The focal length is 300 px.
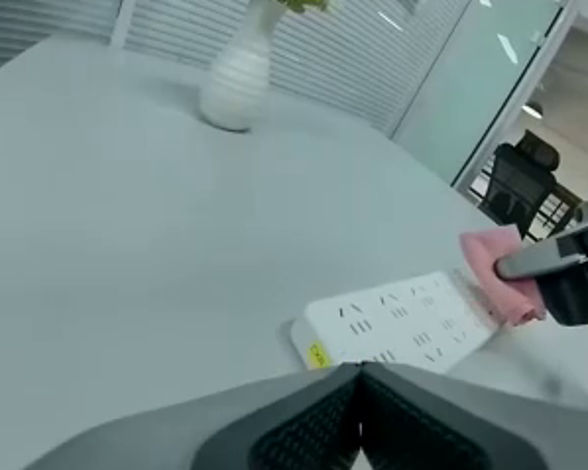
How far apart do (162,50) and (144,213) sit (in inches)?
27.15

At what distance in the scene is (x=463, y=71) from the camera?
1344mm

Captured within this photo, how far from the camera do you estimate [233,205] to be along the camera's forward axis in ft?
1.002

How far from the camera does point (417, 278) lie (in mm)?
272

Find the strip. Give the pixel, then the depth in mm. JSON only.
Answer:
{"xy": [388, 321], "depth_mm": 210}

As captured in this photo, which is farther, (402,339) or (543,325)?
(543,325)

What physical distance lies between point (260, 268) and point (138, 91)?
0.409 meters

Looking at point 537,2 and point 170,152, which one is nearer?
point 170,152

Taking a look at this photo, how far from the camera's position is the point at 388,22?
91.3 cm

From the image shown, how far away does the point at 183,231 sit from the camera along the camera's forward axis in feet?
0.821

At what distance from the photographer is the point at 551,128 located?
270.6cm

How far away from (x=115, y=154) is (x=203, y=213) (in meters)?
0.124

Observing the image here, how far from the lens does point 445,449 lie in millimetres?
57

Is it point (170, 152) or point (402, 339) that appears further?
point (170, 152)

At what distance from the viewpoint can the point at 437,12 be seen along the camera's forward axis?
3.124ft

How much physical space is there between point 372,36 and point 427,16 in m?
0.299

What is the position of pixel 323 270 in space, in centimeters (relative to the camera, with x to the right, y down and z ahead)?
(2.7, 3.3, 27.6)

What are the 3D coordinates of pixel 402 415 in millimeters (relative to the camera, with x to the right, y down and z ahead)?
(29, 53, 75)
